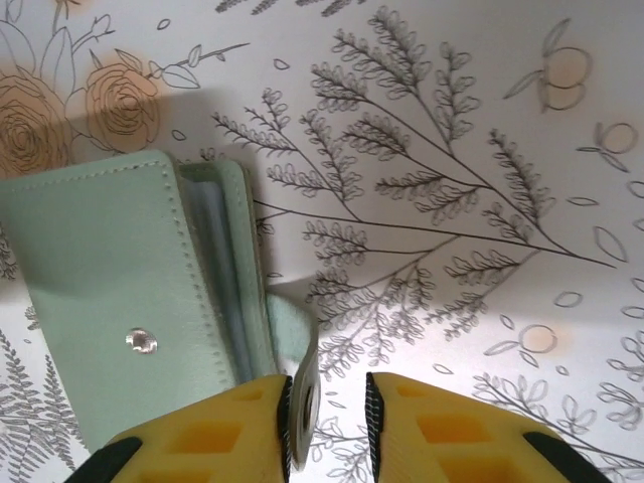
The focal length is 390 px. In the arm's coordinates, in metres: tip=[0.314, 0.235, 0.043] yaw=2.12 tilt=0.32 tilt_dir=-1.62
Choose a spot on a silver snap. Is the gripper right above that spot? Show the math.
Silver snap: pixel (139, 339)
Where the gripper would land: (354, 332)
Offset right in the picture ≈ -0.061 m
Offset up in the picture ≈ 0.001 m
Picture right, in the arm's axes = (cos(yaw), sin(yaw)) = (cos(2.12), sin(2.12)) = (-0.522, 0.853)
Picture up, in the arm's axes = (-sin(yaw), cos(yaw)) = (-0.853, -0.522)
Move = offset right * picture right + offset up * picture up = -0.061 * (-0.522, 0.853) + 0.001 * (-0.853, -0.522) = (0.031, -0.053) m
New position = tip + move = (0.314, 0.235) + (0.031, -0.053) = (0.345, 0.182) m
Length of the move = sqrt(0.031^2 + (-0.053)^2) = 0.061 m
Lined up (within 0.02 m)? 0.061 >= 0.02, so no
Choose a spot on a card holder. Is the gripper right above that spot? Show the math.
Card holder: pixel (135, 246)
Where the gripper would land: (354, 332)
Offset right in the picture ≈ -0.056 m
Offset up in the picture ≈ 0.031 m
Picture right, in the arm's axes = (cos(yaw), sin(yaw)) = (cos(2.12), sin(2.12)) = (-0.522, 0.853)
Picture up, in the arm's axes = (-sin(yaw), cos(yaw)) = (-0.853, -0.522)
Move = offset right * picture right + offset up * picture up = -0.056 * (-0.522, 0.853) + 0.031 * (-0.853, -0.522) = (0.003, -0.064) m
New position = tip + move = (0.314, 0.235) + (0.003, -0.064) = (0.317, 0.171) m
Length of the move = sqrt(0.003^2 + (-0.064)^2) = 0.064 m
Lined up (within 0.02 m)? 0.064 >= 0.02, so no
